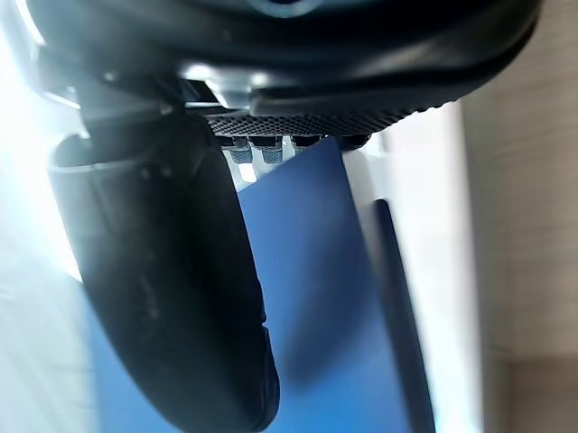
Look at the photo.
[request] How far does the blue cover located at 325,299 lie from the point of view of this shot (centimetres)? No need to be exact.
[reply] about 11cm
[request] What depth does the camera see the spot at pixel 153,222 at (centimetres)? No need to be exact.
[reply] about 5cm
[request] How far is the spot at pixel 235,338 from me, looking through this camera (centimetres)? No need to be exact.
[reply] about 7cm
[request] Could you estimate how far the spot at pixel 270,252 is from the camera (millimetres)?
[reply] about 112mm
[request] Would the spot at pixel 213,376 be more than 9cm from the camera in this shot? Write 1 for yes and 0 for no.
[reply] 0
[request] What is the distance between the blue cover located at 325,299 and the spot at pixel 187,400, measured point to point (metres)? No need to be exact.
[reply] about 0.06m
